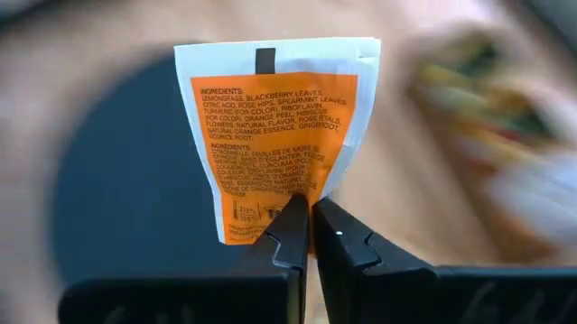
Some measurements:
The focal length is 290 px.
Query: Give me the range from the camera to the flat orange paper sachet @ (x=270, y=143). Report lengths in centimetres. Format: JSON
Result: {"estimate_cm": 10.0}
Query: Say how far the point at (x=144, y=52) is from the flat orange paper sachet @ (x=270, y=143). Report lengths in centimetres. Format: JSON
Result: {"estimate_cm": 40.0}
Query: What is the true 3D distance from the point at (x=329, y=262) to the point at (x=476, y=22)? Report lengths in centimetres. Format: JSON
Result: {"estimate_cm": 43.8}
Query: The point at (x=329, y=262) vs the point at (x=407, y=176), which is nearer the lens? Format: JSON
Result: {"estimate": "point at (x=329, y=262)"}
Query: Check which of the point at (x=144, y=52) and the point at (x=522, y=95) is farther from the camera. Format: JSON
Result: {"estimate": "point at (x=144, y=52)"}
Query: Looking at this photo, would you say the point at (x=471, y=228) is nearer to the camera than the point at (x=476, y=22)? Format: JSON
Result: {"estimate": true}
Query: Range to the point at (x=233, y=124)? Report lengths in centimetres. Format: JSON
Result: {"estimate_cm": 9.8}
